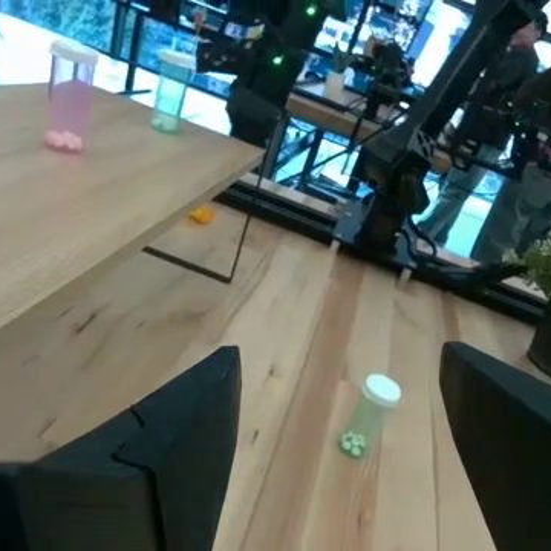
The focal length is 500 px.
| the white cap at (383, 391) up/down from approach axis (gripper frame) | 14 centimeters down |
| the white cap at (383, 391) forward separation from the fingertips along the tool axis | 20 centimeters |
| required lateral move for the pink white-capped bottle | left |
